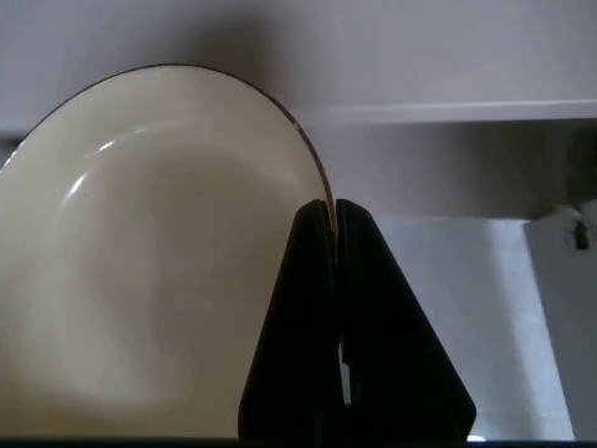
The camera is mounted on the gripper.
Compare the depth of the spot at (x=591, y=370) and the spot at (x=484, y=275). Which is farther?
That's the spot at (x=484, y=275).
Next, the distance between the spot at (x=391, y=166) and the spot at (x=590, y=295).
24 cm
The spot at (x=106, y=167) nearer to the lens than the spot at (x=590, y=295)? Write 1 for yes and 0 for no.
1
Say which is nearer to the lens: the spot at (x=555, y=269) or the spot at (x=391, y=166).
The spot at (x=555, y=269) is closer to the camera.
